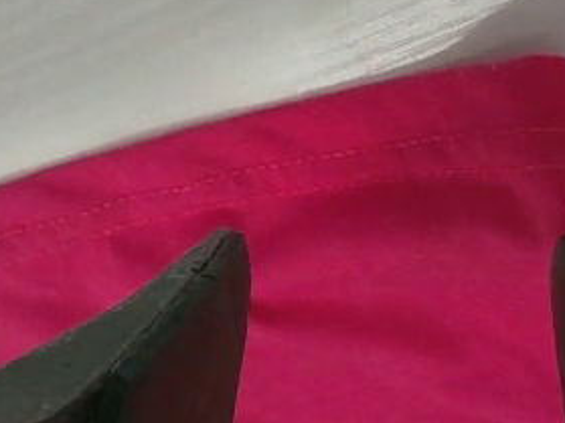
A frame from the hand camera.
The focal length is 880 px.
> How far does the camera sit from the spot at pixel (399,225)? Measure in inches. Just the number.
7.5
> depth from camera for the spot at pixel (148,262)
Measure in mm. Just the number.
210
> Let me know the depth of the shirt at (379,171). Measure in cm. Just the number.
18.4
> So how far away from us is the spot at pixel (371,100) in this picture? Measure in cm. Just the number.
17.4
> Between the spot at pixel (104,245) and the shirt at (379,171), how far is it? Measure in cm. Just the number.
6.8
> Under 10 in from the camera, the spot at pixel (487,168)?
Yes
